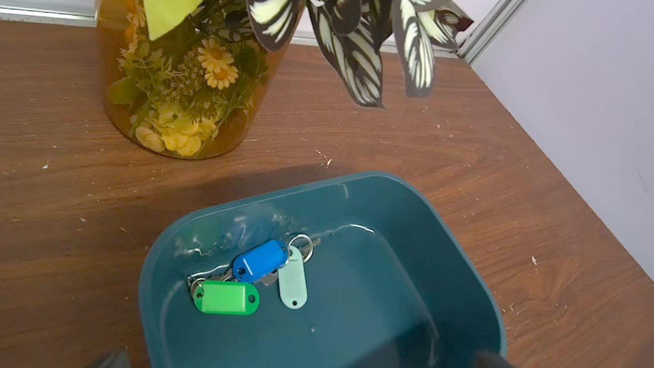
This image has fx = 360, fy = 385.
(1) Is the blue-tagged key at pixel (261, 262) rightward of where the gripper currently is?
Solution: No
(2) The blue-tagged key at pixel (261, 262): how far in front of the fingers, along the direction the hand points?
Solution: 15.3 cm
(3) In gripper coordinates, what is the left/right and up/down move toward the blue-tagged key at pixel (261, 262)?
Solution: Left by 2.4 cm / down by 11.3 cm
